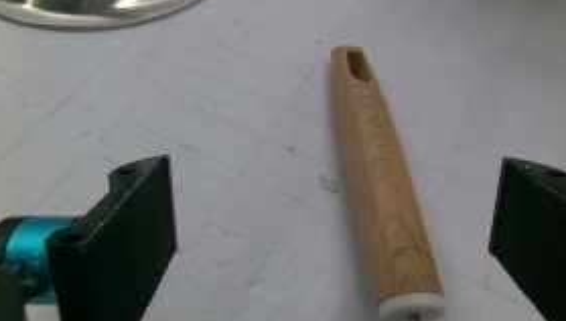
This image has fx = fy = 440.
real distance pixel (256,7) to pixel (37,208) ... 14.4 centimetres
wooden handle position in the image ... (386,183)
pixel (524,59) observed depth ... 22.7 centimetres
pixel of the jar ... no jar in this image
